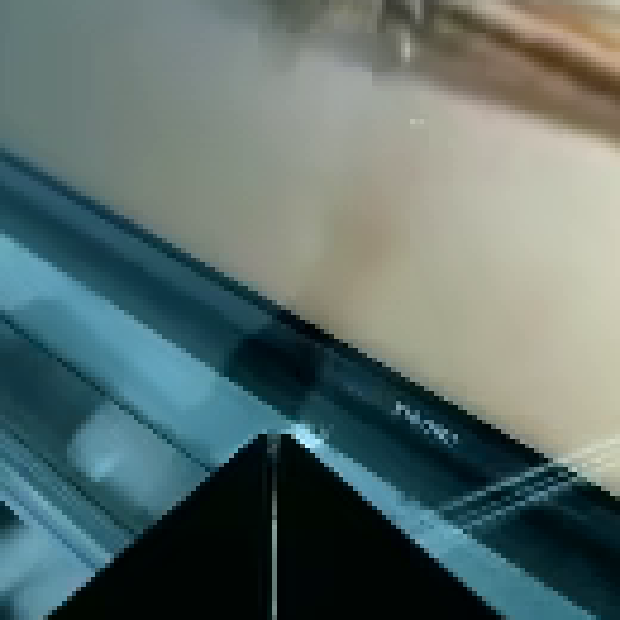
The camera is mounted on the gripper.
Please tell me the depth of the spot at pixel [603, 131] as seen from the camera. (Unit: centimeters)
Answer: 34.1
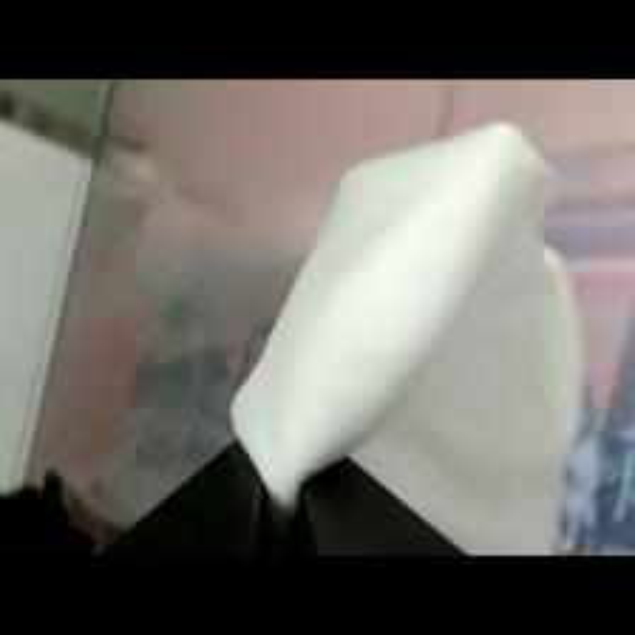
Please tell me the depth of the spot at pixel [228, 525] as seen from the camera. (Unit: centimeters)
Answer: 13.2
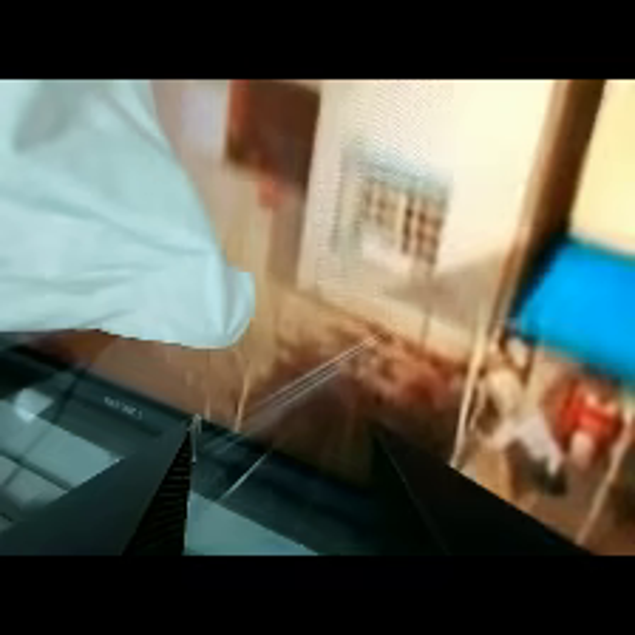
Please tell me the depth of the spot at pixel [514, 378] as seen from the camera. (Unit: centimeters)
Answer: 26.3
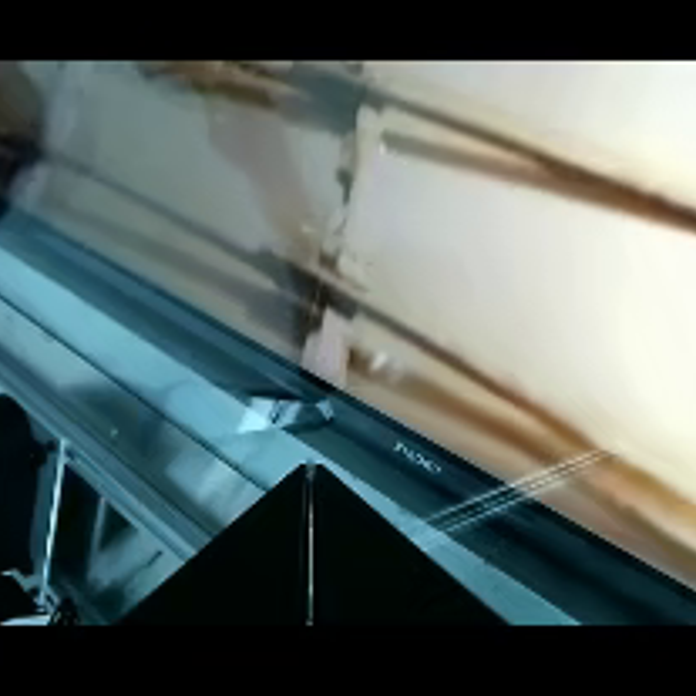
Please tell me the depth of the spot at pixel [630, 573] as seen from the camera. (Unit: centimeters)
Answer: 32.1
